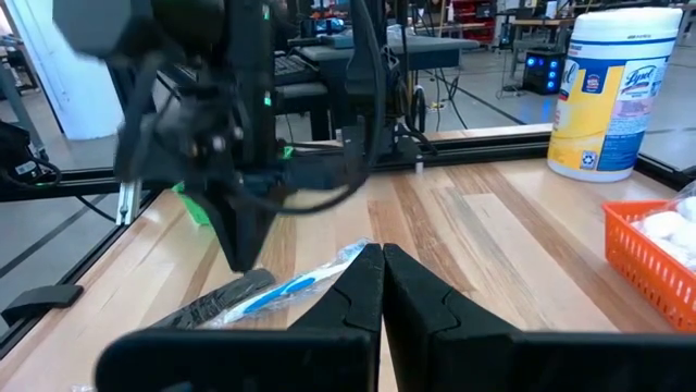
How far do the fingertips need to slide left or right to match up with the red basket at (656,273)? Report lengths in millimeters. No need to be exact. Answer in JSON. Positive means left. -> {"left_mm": -234}
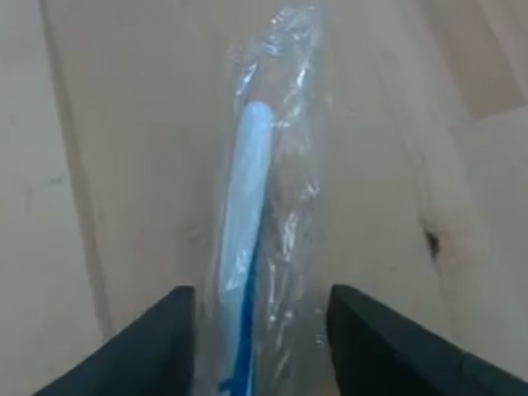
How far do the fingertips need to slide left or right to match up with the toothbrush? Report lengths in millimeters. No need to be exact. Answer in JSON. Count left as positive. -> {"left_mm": 3}
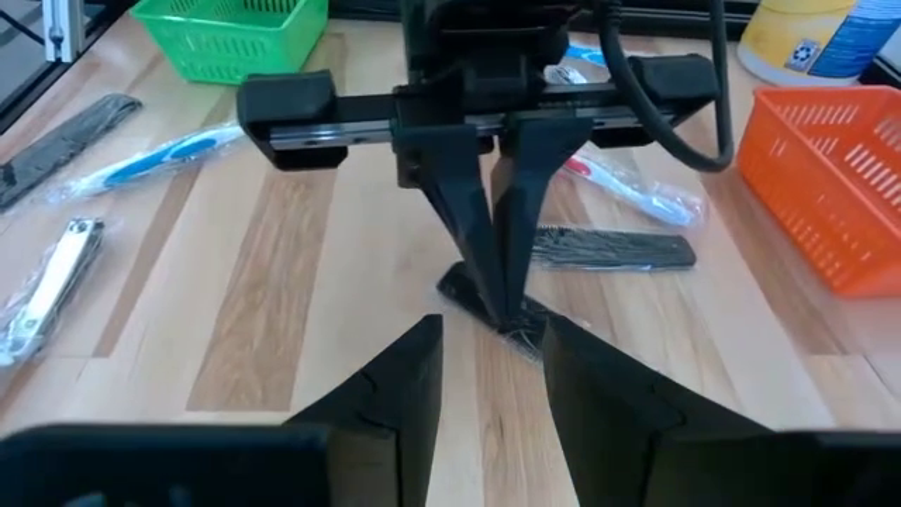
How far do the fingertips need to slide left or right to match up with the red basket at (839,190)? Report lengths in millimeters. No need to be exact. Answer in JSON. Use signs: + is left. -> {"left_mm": -209}
